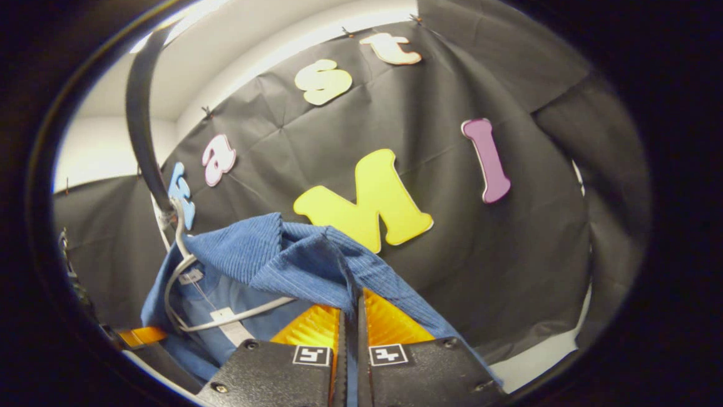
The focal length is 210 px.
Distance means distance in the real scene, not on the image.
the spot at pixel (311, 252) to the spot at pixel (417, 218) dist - 472 millimetres
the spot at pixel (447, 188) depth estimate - 556 millimetres
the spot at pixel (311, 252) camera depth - 138 millimetres
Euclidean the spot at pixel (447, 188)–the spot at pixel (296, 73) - 734 millimetres
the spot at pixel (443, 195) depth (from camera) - 558 millimetres
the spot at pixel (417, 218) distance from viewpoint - 566 millimetres
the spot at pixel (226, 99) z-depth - 623 millimetres
